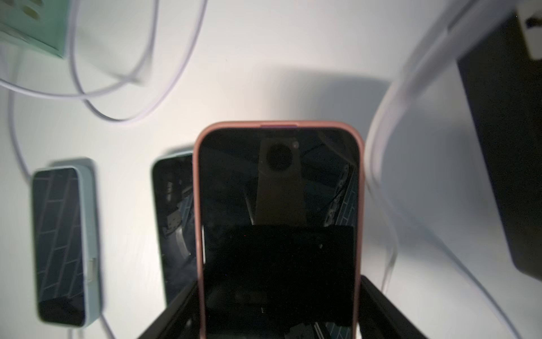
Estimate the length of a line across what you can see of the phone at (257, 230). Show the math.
Physical size ≈ 7.1 cm
Edge pixels: (195, 231), (361, 229)
Apparent size = √((361 − 195)² + (231 − 229)²) = 166 px
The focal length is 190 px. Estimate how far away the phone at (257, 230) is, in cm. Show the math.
Depth = focal length × physical size / apparent size = 190 × 7.1 / 166 = 8.1 cm
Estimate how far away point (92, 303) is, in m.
0.187
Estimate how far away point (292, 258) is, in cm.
8.1
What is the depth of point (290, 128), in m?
0.079
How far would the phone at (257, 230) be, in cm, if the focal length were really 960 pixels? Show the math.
Depth = focal length × physical size / apparent size = 960 × 7.1 / 166 = 41.1 cm
